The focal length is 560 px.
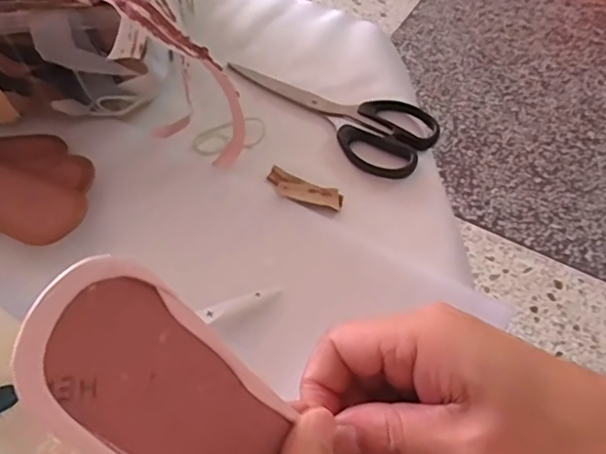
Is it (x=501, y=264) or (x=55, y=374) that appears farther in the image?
(x=501, y=264)

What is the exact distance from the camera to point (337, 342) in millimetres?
242

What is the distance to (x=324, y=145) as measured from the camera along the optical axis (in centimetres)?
45.2

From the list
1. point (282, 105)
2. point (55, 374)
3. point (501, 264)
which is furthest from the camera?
point (501, 264)

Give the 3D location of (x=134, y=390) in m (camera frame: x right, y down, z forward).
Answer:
(-0.050, 0.049, 0.167)

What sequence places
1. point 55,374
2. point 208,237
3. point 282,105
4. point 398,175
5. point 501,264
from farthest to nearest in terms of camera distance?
point 501,264 → point 282,105 → point 398,175 → point 208,237 → point 55,374

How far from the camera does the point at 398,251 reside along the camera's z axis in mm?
387

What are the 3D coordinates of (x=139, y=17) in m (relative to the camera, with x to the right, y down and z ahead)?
(-0.101, -0.129, 0.343)

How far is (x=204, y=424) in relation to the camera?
187mm

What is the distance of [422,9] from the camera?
5.353 ft

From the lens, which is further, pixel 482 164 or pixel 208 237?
pixel 482 164

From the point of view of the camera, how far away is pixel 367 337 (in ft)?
0.778

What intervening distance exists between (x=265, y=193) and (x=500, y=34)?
1383 millimetres

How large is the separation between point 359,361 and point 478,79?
1387 mm

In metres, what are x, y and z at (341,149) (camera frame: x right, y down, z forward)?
(0.031, -0.062, 0.448)

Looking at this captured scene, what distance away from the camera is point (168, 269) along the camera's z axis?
376 mm

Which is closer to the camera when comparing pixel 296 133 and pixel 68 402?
pixel 68 402

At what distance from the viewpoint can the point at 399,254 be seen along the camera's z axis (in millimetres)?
385

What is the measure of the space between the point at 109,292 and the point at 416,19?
1617 millimetres

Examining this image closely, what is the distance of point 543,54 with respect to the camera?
4.958 feet

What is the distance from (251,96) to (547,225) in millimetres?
941

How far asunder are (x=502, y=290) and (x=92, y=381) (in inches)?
43.23

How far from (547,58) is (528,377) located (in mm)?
1489
